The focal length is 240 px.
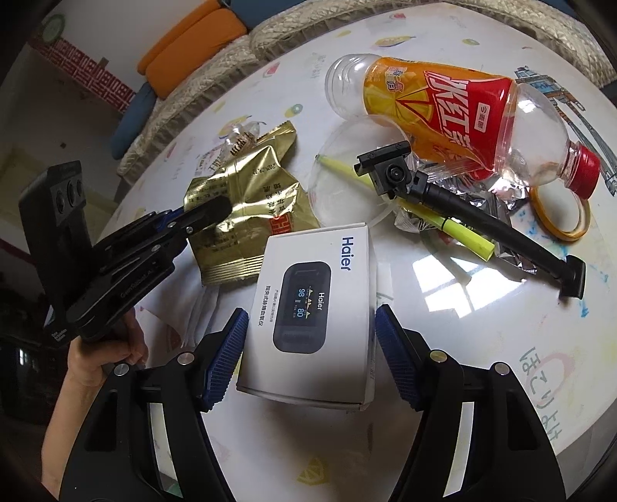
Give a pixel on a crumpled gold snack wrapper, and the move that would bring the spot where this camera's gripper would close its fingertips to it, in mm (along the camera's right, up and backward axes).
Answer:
[247,216], offset (-48, 62, -38)

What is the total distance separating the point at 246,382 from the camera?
0.097 meters

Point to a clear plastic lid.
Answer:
(347, 185)

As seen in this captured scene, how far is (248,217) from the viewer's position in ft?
0.550

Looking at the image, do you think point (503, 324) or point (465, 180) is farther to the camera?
point (465, 180)

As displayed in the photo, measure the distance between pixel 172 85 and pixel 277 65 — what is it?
53.32 inches

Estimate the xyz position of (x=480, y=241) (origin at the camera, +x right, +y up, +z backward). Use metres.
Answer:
(0.081, 0.005, -0.093)

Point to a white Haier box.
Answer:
(312,294)

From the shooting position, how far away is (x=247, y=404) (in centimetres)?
16.0

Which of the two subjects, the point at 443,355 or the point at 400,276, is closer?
the point at 443,355

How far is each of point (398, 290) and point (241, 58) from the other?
107.7 cm

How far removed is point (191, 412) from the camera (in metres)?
0.047

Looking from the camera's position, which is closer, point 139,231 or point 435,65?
point 435,65

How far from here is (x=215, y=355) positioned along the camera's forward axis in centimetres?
7.5

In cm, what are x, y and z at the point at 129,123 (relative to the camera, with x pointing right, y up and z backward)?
(-110.5, 77.8, -95.4)

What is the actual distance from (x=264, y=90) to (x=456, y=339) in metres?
0.414

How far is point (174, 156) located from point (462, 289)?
520 millimetres

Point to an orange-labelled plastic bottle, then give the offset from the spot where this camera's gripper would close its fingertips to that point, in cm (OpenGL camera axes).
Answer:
(455, 104), offset (7.6, 11.6, 3.7)

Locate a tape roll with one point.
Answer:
[559, 216]

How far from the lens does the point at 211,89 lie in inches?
30.84

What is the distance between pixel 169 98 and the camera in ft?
3.174

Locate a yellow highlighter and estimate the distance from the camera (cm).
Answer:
(463,232), 10.1 cm

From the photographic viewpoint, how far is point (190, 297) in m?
0.229
